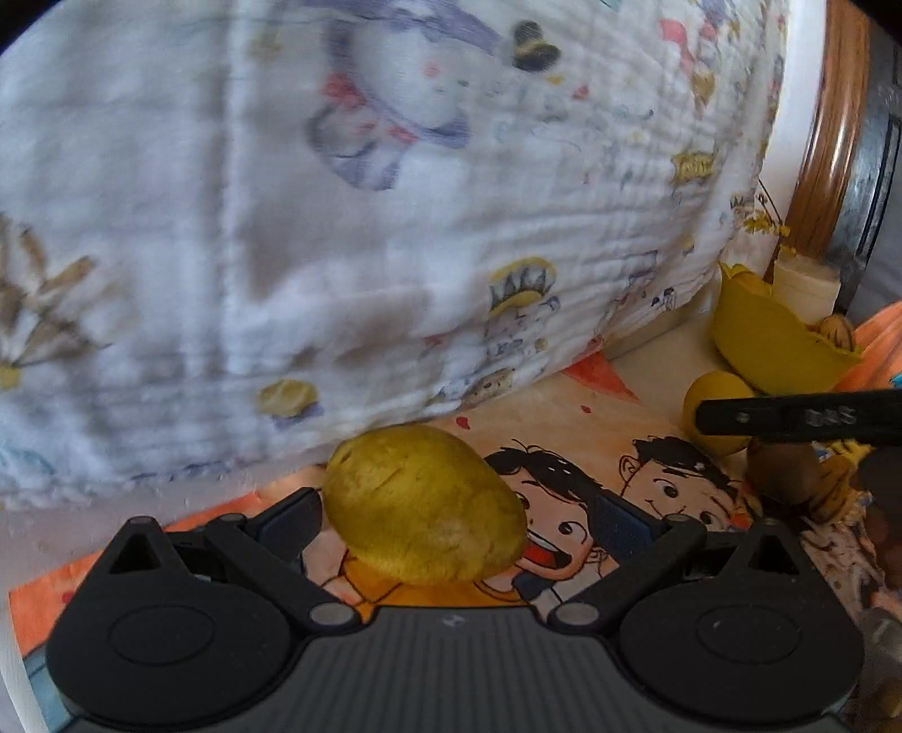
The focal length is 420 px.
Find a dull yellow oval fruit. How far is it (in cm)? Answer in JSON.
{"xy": [425, 501], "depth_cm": 11.6}
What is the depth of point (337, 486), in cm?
12.0
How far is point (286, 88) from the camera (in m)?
0.05
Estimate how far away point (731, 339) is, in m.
0.37
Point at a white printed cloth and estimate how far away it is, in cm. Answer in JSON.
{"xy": [338, 225], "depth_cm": 7.6}
